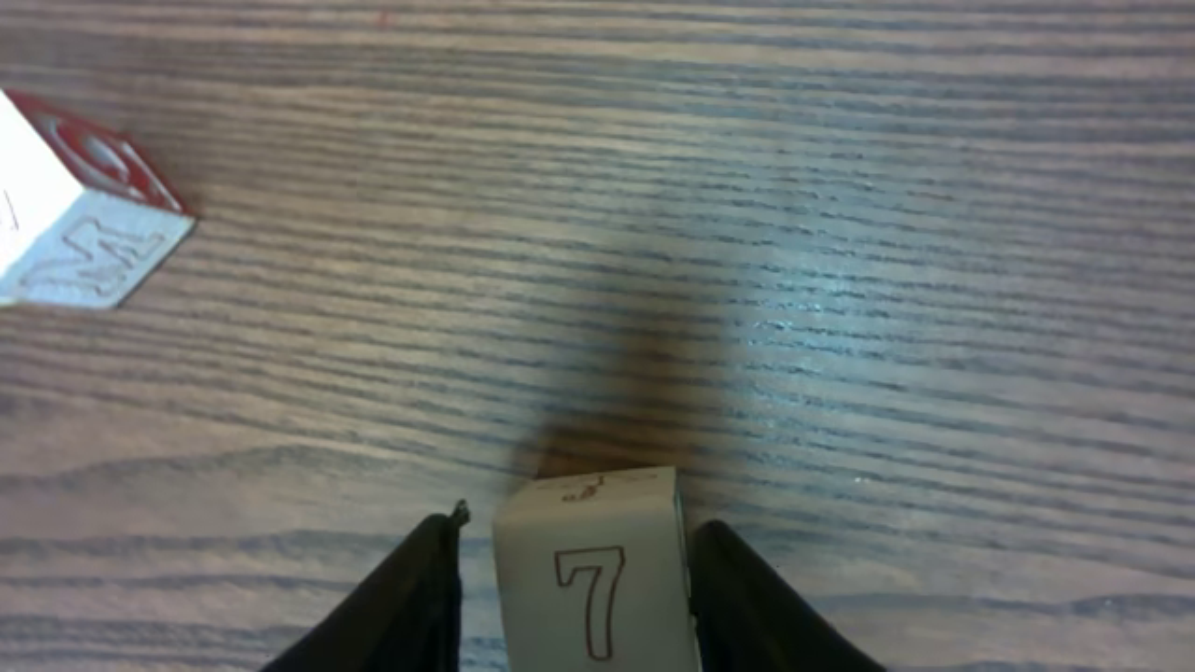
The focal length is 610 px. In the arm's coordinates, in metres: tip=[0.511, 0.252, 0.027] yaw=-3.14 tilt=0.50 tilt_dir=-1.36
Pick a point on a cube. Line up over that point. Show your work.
Cube: at (98, 221)
Going straight down, the gripper lands at: (590, 556)
Error right in the image ≈ -0.101 m
Error up in the image ≈ 0.058 m
Image right, in the arm's axes = (cos(yaw), sin(yaw)) = (cos(-3.14), sin(-3.14)) = (-1.000, -0.002)
Image up, in the arm's axes = (-sin(yaw), cos(yaw)) = (0.002, -1.000)
Move = error right · image right + error up · image up = -0.101 · (-1.000, -0.002) + 0.058 · (0.002, -1.000) = (0.101, -0.058) m
New position = tip + move = (0.511, 0.252) + (0.101, -0.058) = (0.612, 0.194) m
Length of the move = √(0.101² + (-0.058)²) = 0.116 m
Lined up before the move (within 0.02 m)? 0.116 ≥ 0.02, so no
